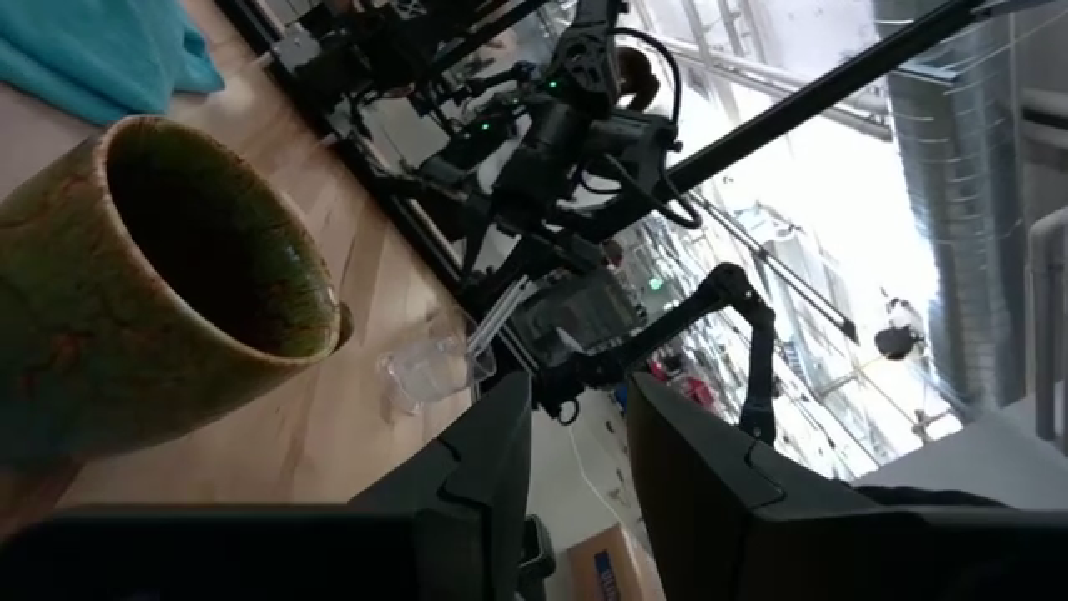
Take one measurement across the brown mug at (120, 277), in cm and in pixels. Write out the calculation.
True size ≈ 9.4 cm
Edge pixels: (60, 157), (195, 428)
Size in the image = sqrt((195 - 60)^2 + (428 - 157)^2) = 303 px
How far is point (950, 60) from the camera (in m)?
2.322
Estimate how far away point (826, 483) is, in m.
0.064
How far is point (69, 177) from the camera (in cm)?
14.9
